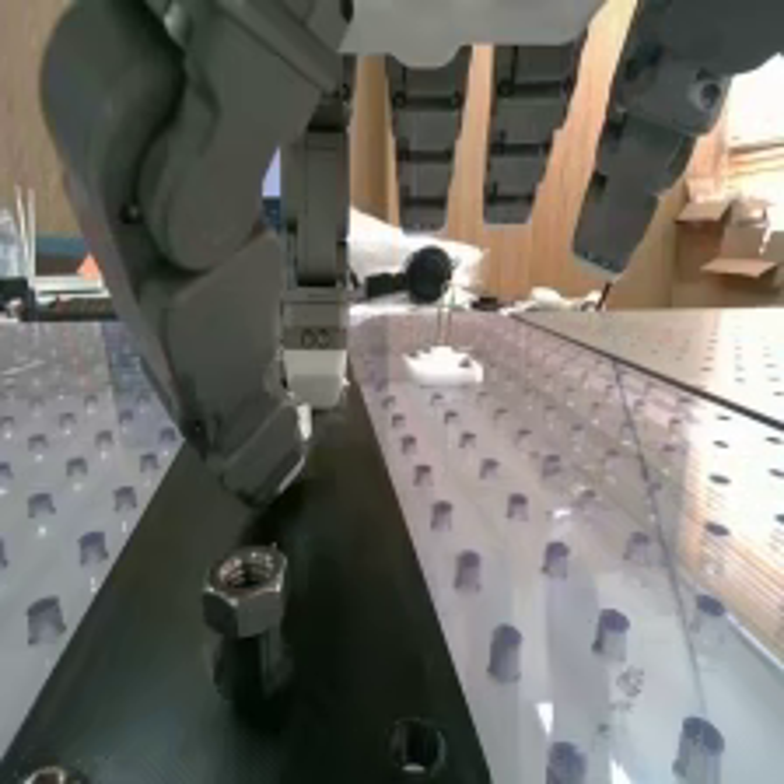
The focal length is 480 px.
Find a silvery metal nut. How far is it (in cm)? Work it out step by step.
Pixel: (243, 593)
Edges: (204, 593), (285, 593)
Size in pixels = 285 − 204 = 81 px
Real size ≈ 1.3 cm
Depth = focal length × real size ÷ size in pixels = 480 × 1.3 ÷ 81 = 7.7 cm
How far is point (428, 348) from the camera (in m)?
0.353
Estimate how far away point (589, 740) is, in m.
0.081
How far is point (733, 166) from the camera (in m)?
2.959
